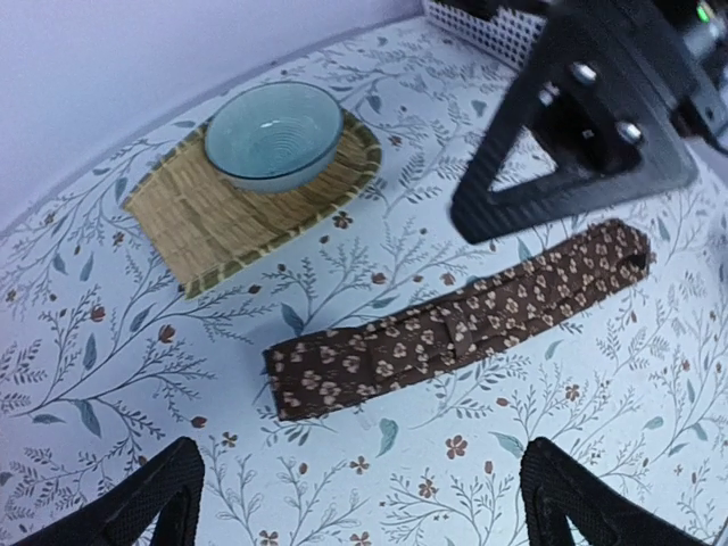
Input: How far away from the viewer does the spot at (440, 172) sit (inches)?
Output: about 13.9 inches
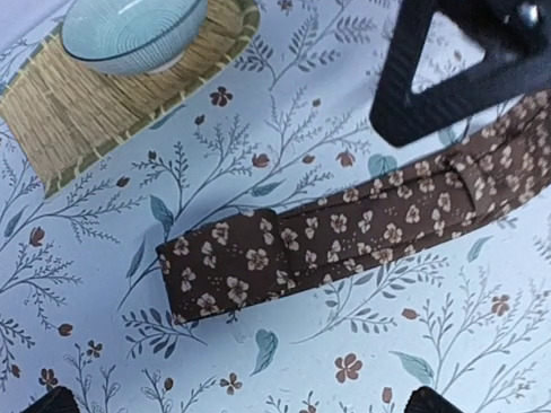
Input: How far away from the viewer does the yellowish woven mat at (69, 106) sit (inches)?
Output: about 10.3 inches
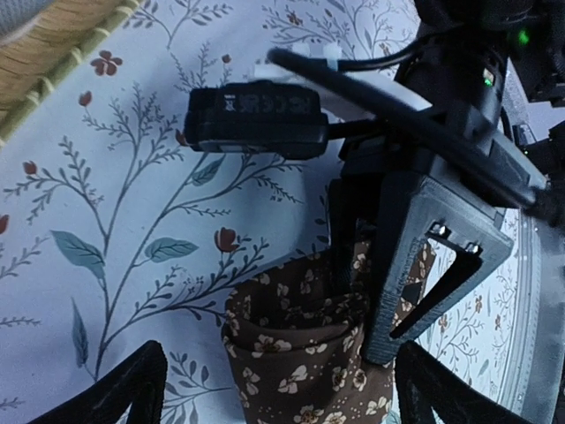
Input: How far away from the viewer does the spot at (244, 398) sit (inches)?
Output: about 3.9 inches
